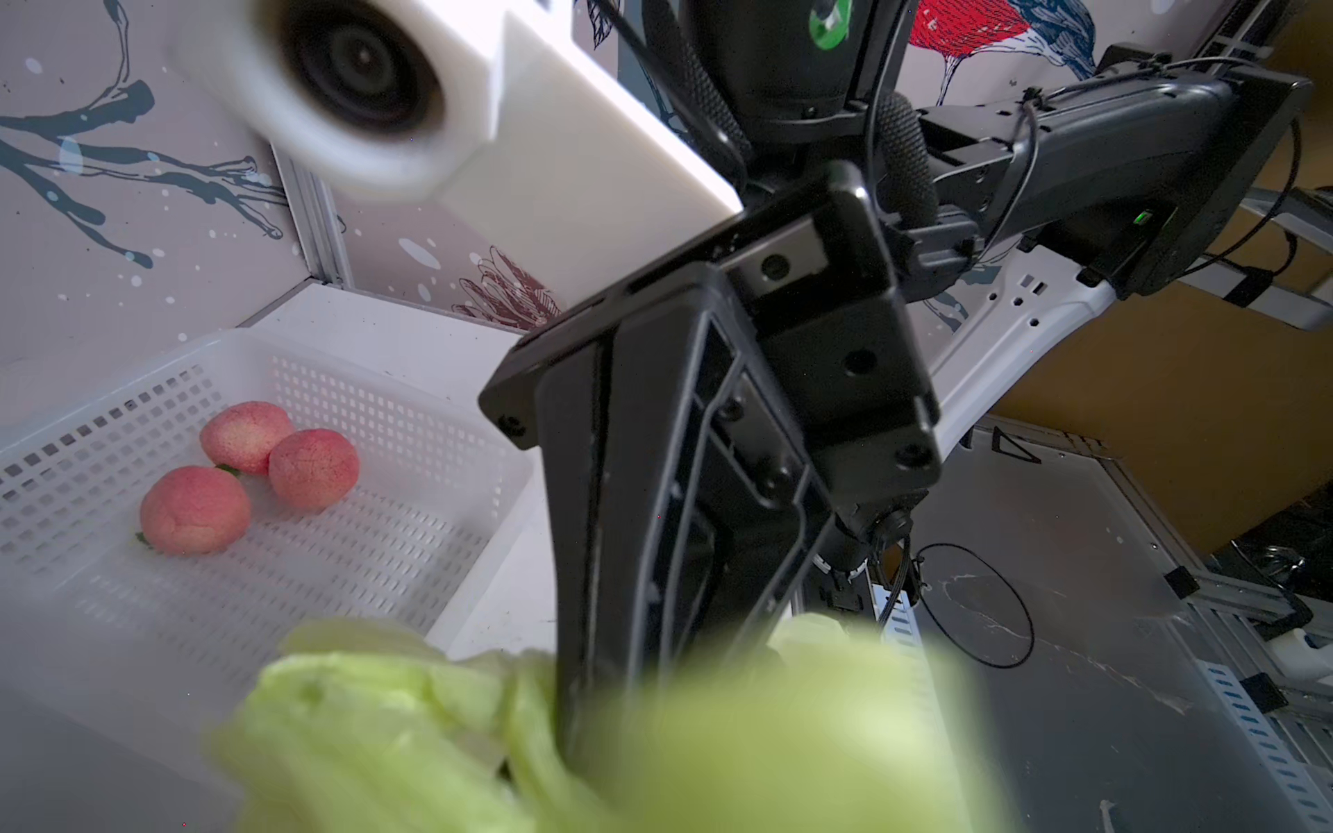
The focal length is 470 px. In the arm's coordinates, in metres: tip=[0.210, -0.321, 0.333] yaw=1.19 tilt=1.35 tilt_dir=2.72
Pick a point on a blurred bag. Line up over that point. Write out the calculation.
Blurred bag: pixel (757, 736)
Going straight down, the gripper lands: below the image
Gap right in the image: about 0.007 m
Gap up in the image: about -0.019 m (measured in the arm's xy plane; from this camera angle, the point appears above the landing spot)
Image right, in the arm's axes = (cos(yaw), sin(yaw)) = (cos(1.19), sin(1.19)) = (0.372, 0.928)
Image up, in the arm's axes = (-sin(yaw), cos(yaw)) = (-0.928, 0.372)
Move = gap right * image right + gap up * image up = 0.007 * (0.372, 0.928) + (-0.019) * (-0.928, 0.372) = (0.020, -0.001) m
Target = tip + move = (0.210, -0.321) + (0.020, -0.001) = (0.230, -0.322) m
Length of the move = sqrt(0.020^2 + (-0.001)^2) = 0.02002 m
Lined up already (within 0.02 m)? 0.02002 >= 0.02, so no
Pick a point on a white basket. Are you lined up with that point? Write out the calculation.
White basket: pixel (396, 428)
Going straight down, the gripper lands: below the image
Gap right in the image: about -0.217 m
Gap up in the image: about 0.290 m
Image right, in the arm's axes = (cos(yaw), sin(yaw)) = (cos(1.19), sin(1.19)) = (0.372, 0.928)
Image up, in the arm's axes = (-sin(yaw), cos(yaw)) = (-0.928, 0.372)
Move = gap right * image right + gap up * image up = -0.217 * (0.372, 0.928) + 0.290 * (-0.928, 0.372) = (-0.350, -0.093) m
Target = tip + move = (0.210, -0.321) + (-0.350, -0.093) = (-0.140, -0.414) m
Length of the move = sqrt((-0.350)^2 + (-0.093)^2) = 0.362 m
Lined up (within 0.02 m)? 0.362 >= 0.02, so no
